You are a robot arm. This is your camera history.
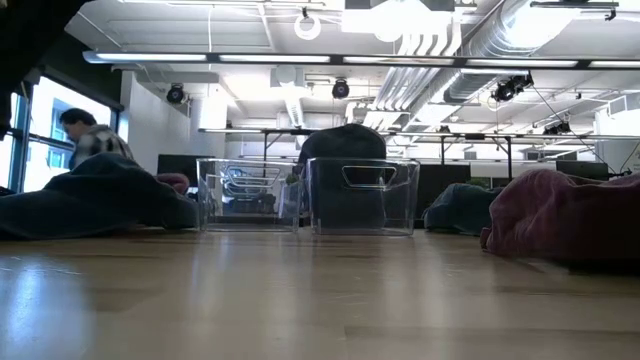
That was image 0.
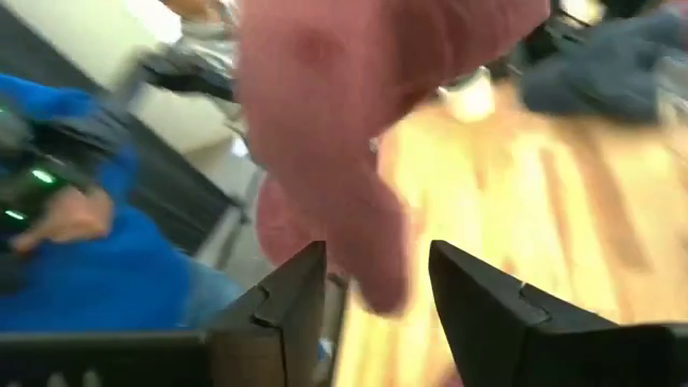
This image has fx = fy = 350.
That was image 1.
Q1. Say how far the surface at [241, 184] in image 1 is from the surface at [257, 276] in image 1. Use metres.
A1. 1.11 m

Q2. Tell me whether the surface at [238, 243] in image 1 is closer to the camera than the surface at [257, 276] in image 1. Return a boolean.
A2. False

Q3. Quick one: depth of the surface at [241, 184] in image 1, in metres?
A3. 3.00 m

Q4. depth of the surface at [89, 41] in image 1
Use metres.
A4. 2.18 m

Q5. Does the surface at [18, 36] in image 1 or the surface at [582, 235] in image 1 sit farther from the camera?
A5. The surface at [18, 36] in image 1

